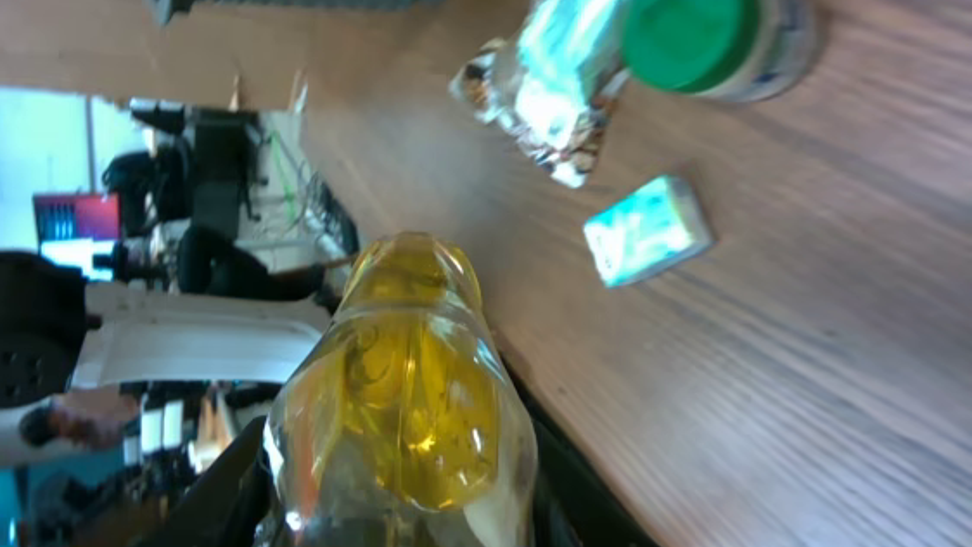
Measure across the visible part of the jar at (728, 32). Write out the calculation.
Actual span: about 10.0 cm
Edges: (631, 8), (815, 55)
Apparent span = sqrt((815 - 631)^2 + (55 - 8)^2) = 190 px
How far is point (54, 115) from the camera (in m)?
3.426
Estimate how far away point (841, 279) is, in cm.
29.7
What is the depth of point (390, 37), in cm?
70.0
